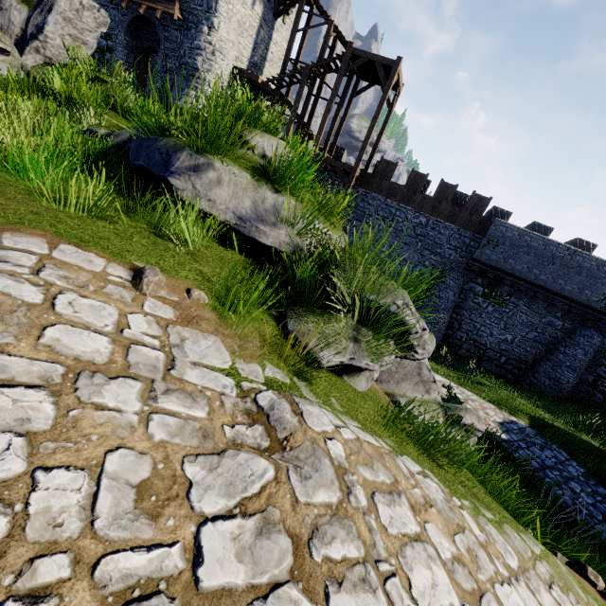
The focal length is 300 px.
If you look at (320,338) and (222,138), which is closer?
(320,338)

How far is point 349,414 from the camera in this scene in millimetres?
3049

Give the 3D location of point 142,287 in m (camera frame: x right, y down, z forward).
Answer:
(-1.31, -0.13, 2.47)

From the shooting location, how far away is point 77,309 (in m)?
1.93

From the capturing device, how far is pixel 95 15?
9.24 meters

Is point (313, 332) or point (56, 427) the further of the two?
point (313, 332)

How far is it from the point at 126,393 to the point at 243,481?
2.58 feet

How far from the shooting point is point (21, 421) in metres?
1.22

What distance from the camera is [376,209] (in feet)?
67.3

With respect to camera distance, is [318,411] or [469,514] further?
[469,514]

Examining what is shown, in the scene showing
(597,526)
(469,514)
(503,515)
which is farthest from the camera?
(597,526)

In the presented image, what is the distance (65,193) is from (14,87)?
6661 millimetres

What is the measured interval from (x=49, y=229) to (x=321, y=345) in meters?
2.62

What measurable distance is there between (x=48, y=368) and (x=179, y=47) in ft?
77.6

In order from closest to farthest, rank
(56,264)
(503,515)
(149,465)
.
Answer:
(149,465), (56,264), (503,515)

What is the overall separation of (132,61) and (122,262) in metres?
25.4

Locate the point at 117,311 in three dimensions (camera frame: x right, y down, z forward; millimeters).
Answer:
(-1313, 64, 2148)

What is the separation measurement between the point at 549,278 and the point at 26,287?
75.6 ft

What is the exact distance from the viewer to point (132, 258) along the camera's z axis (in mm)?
2797

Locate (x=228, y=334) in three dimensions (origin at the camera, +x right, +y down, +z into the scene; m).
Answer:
(-0.69, 0.29, 2.82)

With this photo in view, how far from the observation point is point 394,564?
5.33 ft

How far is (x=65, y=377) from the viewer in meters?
1.50

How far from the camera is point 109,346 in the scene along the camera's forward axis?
1845 millimetres
